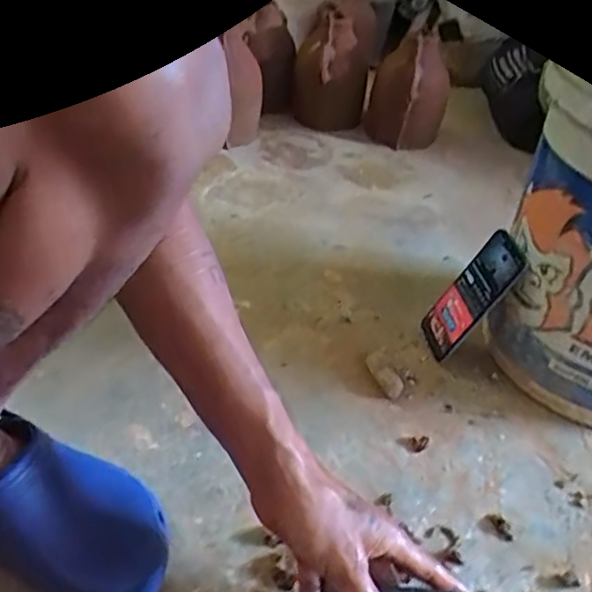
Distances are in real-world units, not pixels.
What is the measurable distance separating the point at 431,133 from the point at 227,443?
892 millimetres

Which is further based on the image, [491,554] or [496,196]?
[496,196]

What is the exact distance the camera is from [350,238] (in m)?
0.933

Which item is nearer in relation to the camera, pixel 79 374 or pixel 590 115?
pixel 590 115

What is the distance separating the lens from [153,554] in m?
0.474

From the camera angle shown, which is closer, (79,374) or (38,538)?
(38,538)

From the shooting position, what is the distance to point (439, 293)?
0.768 metres

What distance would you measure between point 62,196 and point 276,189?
2.510ft

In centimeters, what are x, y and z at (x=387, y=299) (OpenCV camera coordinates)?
(12.0, 0.4, 79.6)

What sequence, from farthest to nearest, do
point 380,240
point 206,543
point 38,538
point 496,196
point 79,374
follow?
point 496,196 > point 380,240 > point 79,374 > point 206,543 > point 38,538

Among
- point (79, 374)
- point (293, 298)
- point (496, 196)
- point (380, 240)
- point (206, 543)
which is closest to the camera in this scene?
point (206, 543)

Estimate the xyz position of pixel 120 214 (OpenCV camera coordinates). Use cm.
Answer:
(-8.1, -3.8, 27.9)

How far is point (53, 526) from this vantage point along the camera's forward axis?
1.506ft

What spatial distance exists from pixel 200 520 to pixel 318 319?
1.046 feet

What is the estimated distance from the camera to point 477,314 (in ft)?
2.234

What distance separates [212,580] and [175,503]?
84 millimetres

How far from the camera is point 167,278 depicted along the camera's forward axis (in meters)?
0.441

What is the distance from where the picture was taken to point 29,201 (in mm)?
252

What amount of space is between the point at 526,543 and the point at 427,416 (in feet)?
0.523

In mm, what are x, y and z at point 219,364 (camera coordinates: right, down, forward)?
(-54, 48, 426)

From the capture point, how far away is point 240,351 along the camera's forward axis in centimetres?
42.7

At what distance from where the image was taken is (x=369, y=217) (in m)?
1.006

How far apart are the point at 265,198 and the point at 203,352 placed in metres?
0.593
